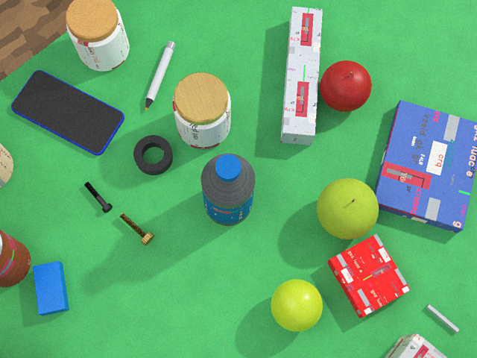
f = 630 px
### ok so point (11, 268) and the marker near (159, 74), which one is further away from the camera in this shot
the marker near (159, 74)

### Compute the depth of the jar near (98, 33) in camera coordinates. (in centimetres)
around 85.1 centimeters

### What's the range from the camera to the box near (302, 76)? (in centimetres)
around 90.3 centimeters

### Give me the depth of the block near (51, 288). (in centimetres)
around 82.8 centimeters

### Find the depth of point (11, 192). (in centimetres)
around 88.7 centimeters

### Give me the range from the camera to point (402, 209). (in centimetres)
around 86.3 centimeters

